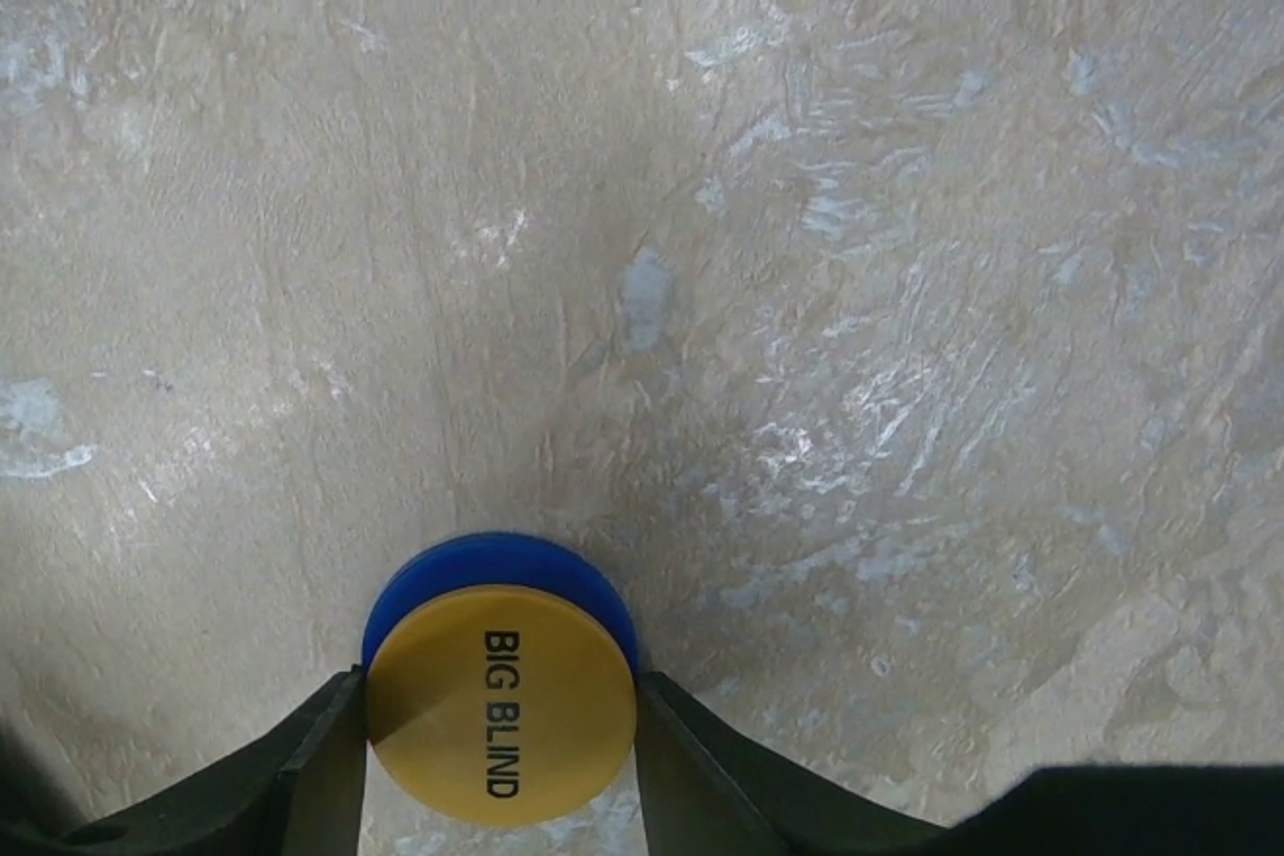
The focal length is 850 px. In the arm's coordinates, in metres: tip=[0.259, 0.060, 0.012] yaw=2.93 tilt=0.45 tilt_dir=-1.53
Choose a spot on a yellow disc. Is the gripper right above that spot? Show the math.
Yellow disc: pixel (499, 680)
Going straight down, the gripper lands at: (503, 684)
Error right in the picture ≈ 0.001 m
Error up in the picture ≈ 0.006 m
Picture right, in the arm's axes = (cos(yaw), sin(yaw)) = (cos(2.93), sin(2.93)) = (-0.978, 0.210)
Picture up, in the arm's axes = (-sin(yaw), cos(yaw)) = (-0.210, -0.978)
Move = error right × picture right + error up × picture up = 0.001 × (-0.978, 0.210) + 0.006 × (-0.210, -0.978) = (-0.002, -0.006) m
New position = tip + move = (0.259, 0.060) + (-0.002, -0.006) = (0.257, 0.054) m
Length of the move = √((-0.002)² + (-0.006)²) = 0.006 m
Lined up (within 0.02 m)? 0.006 < 0.02, so yes
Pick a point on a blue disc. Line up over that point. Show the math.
Blue disc: pixel (499, 558)
Going straight down, the gripper lands at: (503, 684)
Error right in the picture ≈ 0.000 m
Error up in the picture ≈ 0.024 m
Picture right, in the arm's axes = (cos(yaw), sin(yaw)) = (cos(2.93), sin(2.93)) = (-0.978, 0.210)
Picture up, in the arm's axes = (-sin(yaw), cos(yaw)) = (-0.210, -0.978)
Move = error right × picture right + error up × picture up = 0.000 × (-0.978, 0.210) + 0.024 × (-0.210, -0.978) = (-0.005, -0.023) m
New position = tip + move = (0.259, 0.060) + (-0.005, -0.023) = (0.254, 0.037) m
Length of the move = √((-0.005)² + (-0.023)²) = 0.024 m
Lined up already (within 0.02 m)? 0.024 ≥ 0.02, so no
